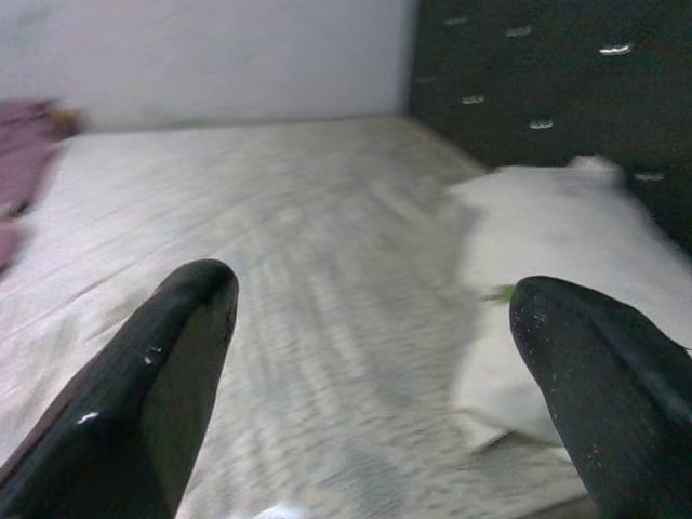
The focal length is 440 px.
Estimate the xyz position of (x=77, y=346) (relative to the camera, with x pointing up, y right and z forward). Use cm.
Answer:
(-12.1, -39.2, 63.0)

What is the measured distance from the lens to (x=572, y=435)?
0.08 metres

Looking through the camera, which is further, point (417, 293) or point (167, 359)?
point (417, 293)

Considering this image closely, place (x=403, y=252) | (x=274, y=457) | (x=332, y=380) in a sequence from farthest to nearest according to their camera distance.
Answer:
(x=403, y=252)
(x=332, y=380)
(x=274, y=457)

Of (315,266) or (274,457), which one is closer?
(274,457)

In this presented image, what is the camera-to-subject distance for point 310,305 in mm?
725

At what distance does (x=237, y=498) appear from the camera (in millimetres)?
462

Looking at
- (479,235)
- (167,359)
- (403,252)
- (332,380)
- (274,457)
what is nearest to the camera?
(167,359)

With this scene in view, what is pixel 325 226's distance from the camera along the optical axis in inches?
36.71

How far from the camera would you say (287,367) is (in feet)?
2.01

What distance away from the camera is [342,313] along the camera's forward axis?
714 millimetres

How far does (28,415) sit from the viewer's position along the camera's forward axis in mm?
534

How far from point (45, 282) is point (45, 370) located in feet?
0.70

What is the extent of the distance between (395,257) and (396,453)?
414 mm

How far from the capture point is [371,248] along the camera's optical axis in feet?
2.87

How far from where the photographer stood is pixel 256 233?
899 millimetres

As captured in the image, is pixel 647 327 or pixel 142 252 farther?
pixel 142 252

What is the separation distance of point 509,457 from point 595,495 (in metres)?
0.50

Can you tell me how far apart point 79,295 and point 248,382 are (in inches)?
13.81

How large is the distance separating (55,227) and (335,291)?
0.59 metres

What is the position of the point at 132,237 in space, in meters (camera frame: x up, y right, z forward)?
(0.049, -0.431, 0.867)

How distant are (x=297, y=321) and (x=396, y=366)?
170 mm

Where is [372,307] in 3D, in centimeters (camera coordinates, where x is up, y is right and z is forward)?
(-7.6, 3.6, 72.8)
